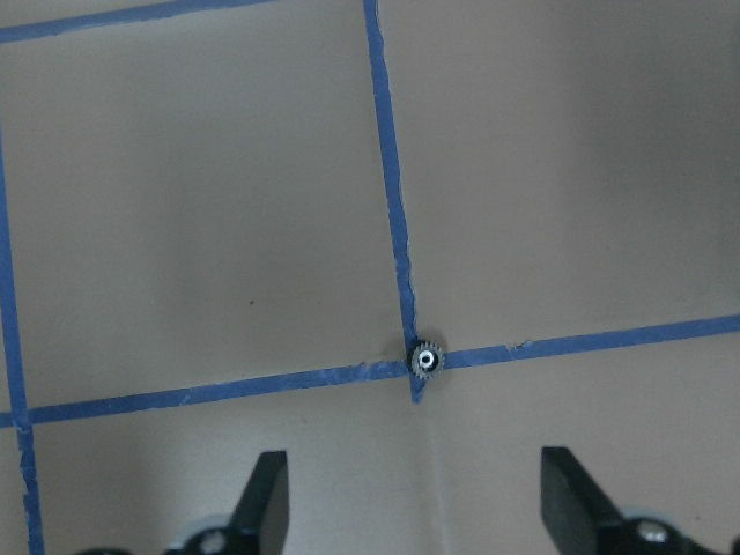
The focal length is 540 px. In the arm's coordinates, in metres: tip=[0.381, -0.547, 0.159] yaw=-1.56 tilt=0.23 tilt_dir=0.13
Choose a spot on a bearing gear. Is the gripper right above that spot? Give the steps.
Bearing gear: at (426, 362)
Where the gripper would land: (401, 404)
Gap right in the image ≈ 0.015 m
Gap up in the image ≈ 0.024 m
Image right, in the arm's axes = (cos(yaw), sin(yaw)) = (cos(-1.56), sin(-1.56)) = (0.011, -1.000)
Image up, in the arm's axes = (-sin(yaw), cos(yaw)) = (1.000, 0.011)
Move = gap right × image right + gap up × image up = 0.015 × (0.011, -1.000) + 0.024 × (1.000, 0.011) = (0.024, -0.015) m
Goal = tip + move = (0.381, -0.547) + (0.024, -0.015) = (0.405, -0.562) m
Length of the move = √(0.024² + (-0.015)²) = 0.028 m
Lined up (within 0.02 m)? 0.028 ≥ 0.02, so no
